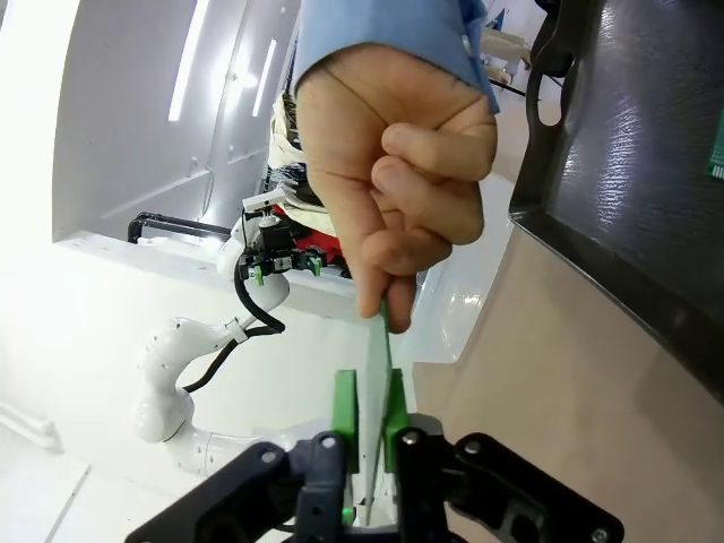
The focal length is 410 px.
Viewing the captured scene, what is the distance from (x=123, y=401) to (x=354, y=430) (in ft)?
8.364

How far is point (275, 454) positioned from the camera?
0.324 ft

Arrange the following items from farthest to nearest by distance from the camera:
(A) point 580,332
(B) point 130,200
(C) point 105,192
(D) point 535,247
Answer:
1. (B) point 130,200
2. (C) point 105,192
3. (D) point 535,247
4. (A) point 580,332

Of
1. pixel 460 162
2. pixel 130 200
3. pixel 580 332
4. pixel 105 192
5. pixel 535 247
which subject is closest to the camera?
pixel 460 162

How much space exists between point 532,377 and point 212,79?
383.7 cm

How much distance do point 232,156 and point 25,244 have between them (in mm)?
3098

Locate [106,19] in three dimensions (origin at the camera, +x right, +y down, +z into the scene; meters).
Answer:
(-1.373, -1.399, 1.552)

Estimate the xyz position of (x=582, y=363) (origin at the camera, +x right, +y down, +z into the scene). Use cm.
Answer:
(19.5, 7.4, 32.4)

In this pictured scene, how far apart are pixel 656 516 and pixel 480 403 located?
0.333 m

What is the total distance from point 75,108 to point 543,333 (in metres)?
2.272

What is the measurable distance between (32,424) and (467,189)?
349.2cm

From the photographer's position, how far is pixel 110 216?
2.325 m

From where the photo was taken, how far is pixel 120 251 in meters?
1.891

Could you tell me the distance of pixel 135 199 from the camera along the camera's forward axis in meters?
2.614

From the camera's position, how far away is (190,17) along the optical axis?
7.997 ft

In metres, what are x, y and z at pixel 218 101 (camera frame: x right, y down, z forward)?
(-1.443, -1.797, 3.650)

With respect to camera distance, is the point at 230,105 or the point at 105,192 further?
the point at 230,105

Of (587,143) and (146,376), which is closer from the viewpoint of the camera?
(587,143)

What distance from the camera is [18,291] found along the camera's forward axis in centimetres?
186.6

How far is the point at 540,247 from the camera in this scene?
455 mm

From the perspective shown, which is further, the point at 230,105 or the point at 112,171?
the point at 230,105

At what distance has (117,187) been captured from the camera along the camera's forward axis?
7.595ft

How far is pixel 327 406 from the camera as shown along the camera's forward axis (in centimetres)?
205.7
